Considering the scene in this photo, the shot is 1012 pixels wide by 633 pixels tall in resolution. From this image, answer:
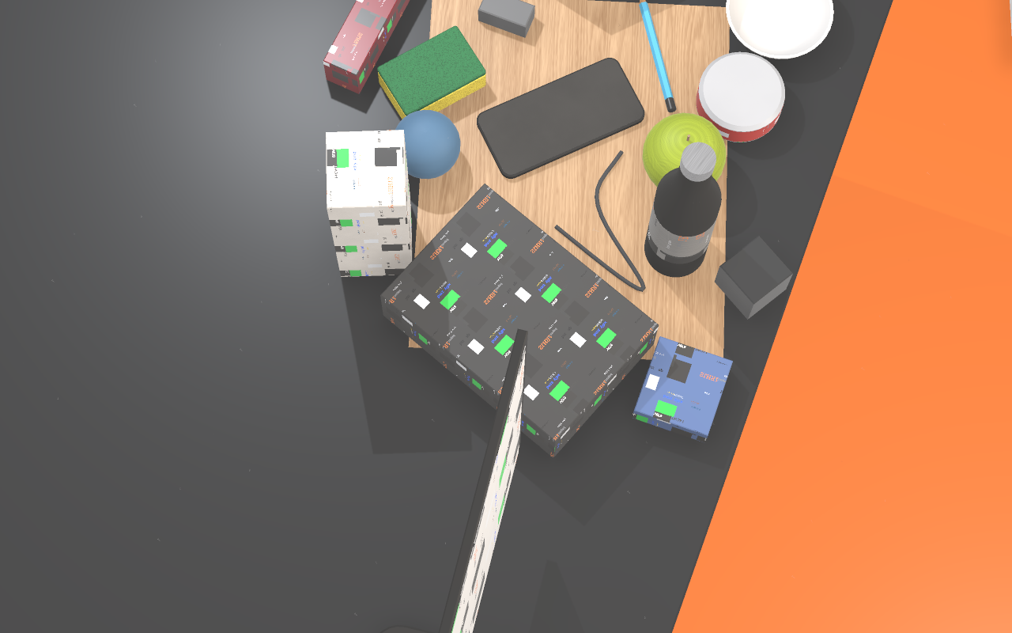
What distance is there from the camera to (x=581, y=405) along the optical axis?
186.6 cm

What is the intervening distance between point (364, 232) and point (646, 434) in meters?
0.330

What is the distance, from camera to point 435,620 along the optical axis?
1.869m

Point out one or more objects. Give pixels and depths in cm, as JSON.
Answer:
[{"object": "bottle", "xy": [684, 214], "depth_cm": 182.6}, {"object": "can", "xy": [741, 96], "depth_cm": 199.3}]

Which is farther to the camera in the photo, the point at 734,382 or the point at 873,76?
the point at 873,76

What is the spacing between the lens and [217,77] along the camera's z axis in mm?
2031

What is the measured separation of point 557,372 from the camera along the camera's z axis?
187.6 centimetres

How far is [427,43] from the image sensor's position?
2007mm

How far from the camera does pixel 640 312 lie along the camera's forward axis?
1.894 metres

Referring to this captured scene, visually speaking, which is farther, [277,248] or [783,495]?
[783,495]

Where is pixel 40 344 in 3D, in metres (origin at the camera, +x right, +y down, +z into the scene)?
(-0.444, 0.027, 1.945)

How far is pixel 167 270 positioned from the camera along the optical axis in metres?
1.969

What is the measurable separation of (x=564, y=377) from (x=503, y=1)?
0.405 m

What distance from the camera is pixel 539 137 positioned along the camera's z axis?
78.98 inches

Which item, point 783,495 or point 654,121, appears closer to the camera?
point 654,121

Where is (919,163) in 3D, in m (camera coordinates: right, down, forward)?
(0.590, -0.218, 2.904)

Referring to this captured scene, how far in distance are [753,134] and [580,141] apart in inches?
6.64

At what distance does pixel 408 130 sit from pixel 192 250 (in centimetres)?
24.1
